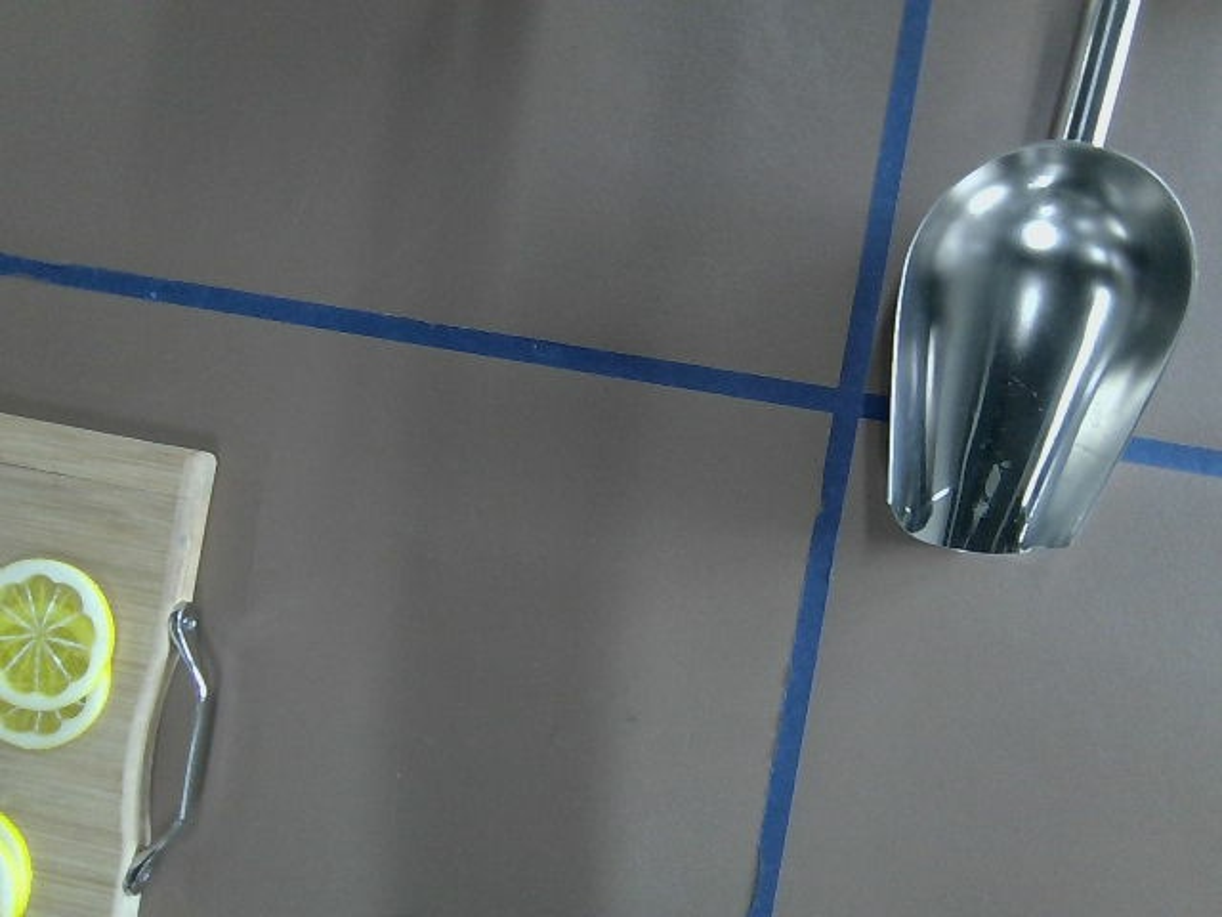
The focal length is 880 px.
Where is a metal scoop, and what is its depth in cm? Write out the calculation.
Location: (1051, 268)
Edge pixels: (919, 230), (1178, 327)
Apparent size = √((1178 − 919)² + (327 − 230)²) = 277 px
True size ≈ 9.5 cm
Distance = focal length × true size / apparent size = 880 × 9.5 / 277 = 30.2 cm
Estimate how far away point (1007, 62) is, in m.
0.34
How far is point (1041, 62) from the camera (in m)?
0.34
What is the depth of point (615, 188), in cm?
35.3
